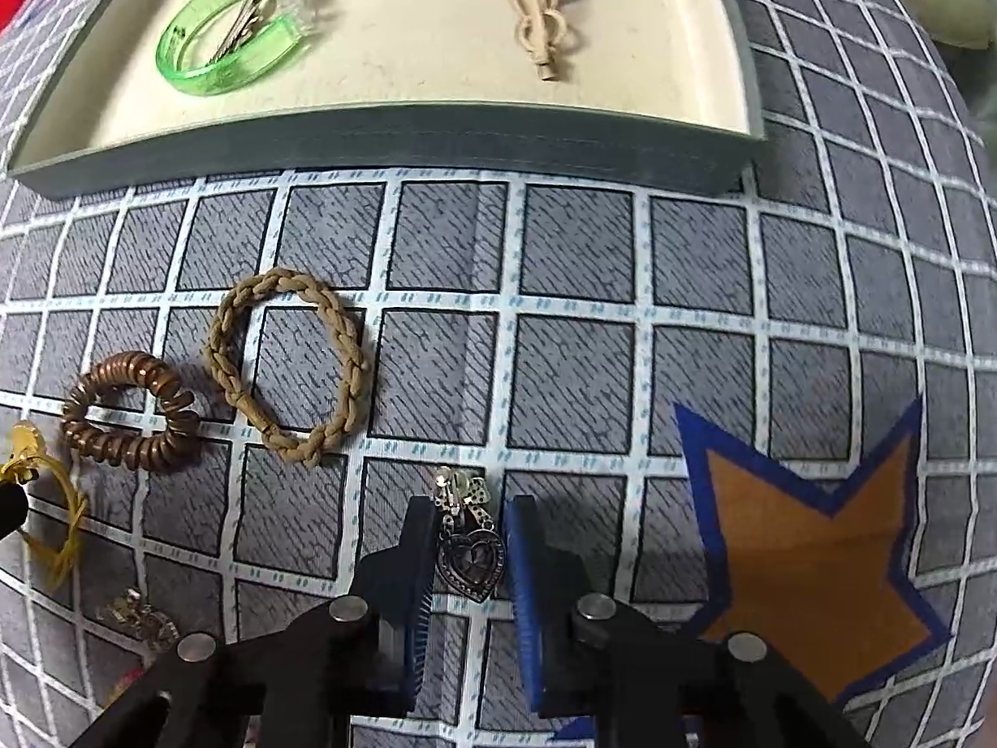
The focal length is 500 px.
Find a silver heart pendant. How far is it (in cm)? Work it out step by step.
Location: (472, 556)
Opposite edges: (464, 472), (474, 602)
Size in pixels = √((474 − 464)² + (602 − 472)²) = 130 px
Actual size ≈ 3.5 cm
Depth = focal length × actual size ÷ size in pixels = 500 × 3.5 ÷ 130 = 13.5 cm
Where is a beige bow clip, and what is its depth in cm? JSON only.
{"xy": [547, 24], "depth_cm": 15.3}
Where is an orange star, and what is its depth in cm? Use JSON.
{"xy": [804, 541], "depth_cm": 12.7}
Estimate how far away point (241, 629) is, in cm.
13.5
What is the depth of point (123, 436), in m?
0.14
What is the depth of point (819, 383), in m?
0.13
